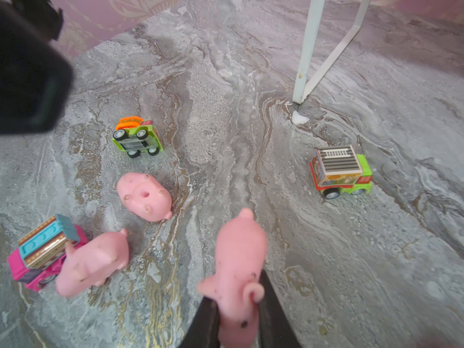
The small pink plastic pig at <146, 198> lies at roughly 16.3 cm from the camera.
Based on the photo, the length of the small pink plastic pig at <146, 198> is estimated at 5.2 cm.
